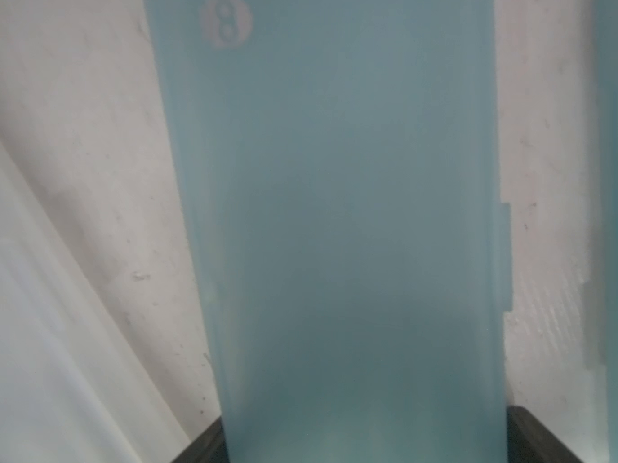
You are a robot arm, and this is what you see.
(1) Work out how far pixel (615, 226) is from pixel (614, 245). I need it in metres.
Solution: 0.005
(2) Work out how far pixel (28, 90) is from pixel (145, 38). I need it in metres.
Solution: 0.034
(3) Work out how far pixel (124, 81) is from pixel (11, 264). I need it in metres.
Solution: 0.059
(4) distance camera pixel (28, 90)
I need it in metres.
Solution: 0.089
(5) Find the depth of pixel (124, 81). I need it in metres.
Solution: 0.086
(6) From where this photo was taken, how far away is pixel (145, 38)? I need it in metres.
Solution: 0.084
(7) hey which is further back, pixel (11, 264) or pixel (615, 226)
Solution: pixel (11, 264)
(8) Estimate how far from the lens pixel (614, 245) is. I need it in metres.
Solution: 0.073
